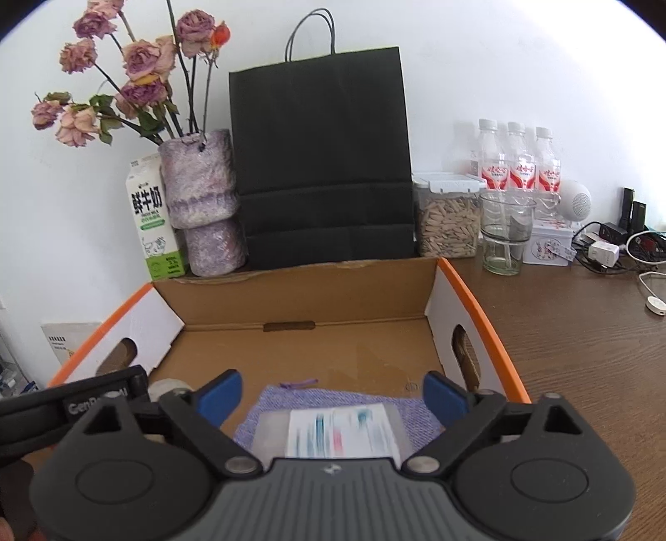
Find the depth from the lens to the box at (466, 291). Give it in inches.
around 8.8 in
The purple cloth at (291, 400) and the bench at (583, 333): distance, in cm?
around 31.4 cm
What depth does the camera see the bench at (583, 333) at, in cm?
around 25.9 cm
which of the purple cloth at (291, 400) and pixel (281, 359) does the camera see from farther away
pixel (281, 359)
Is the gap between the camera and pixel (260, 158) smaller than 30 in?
yep
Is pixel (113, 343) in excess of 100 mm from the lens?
yep
